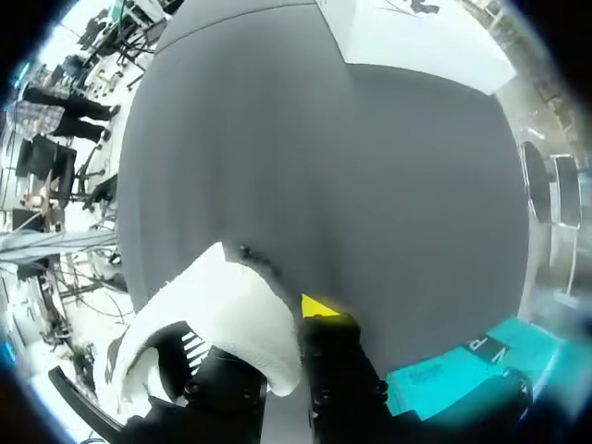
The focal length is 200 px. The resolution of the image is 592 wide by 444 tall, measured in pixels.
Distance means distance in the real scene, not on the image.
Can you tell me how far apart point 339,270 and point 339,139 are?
0.433 feet

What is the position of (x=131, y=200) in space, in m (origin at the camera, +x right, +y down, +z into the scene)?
(-0.238, -0.036, 0.221)

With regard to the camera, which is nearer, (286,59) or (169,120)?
(286,59)

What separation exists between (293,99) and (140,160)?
9.27 inches

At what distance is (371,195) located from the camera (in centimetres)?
17.8

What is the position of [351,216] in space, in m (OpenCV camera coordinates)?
(0.059, -0.007, 0.182)

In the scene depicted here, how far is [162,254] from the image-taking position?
21.4 centimetres

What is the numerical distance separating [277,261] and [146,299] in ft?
0.74

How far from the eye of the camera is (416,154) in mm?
170

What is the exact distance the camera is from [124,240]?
0.743ft

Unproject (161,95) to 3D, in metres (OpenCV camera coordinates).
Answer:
(-0.210, -0.210, 0.214)

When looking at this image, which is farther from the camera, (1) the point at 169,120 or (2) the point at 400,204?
(1) the point at 169,120

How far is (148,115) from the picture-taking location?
8.56 inches

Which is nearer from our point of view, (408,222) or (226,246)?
(408,222)

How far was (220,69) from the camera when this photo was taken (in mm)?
198

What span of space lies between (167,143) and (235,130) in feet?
0.34

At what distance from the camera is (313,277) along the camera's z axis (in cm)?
18.8

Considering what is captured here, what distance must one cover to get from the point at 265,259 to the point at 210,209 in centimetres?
8.1

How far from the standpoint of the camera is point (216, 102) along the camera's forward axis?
19.8cm

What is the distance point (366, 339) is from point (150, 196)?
12.83 inches

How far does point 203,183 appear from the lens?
0.660 feet
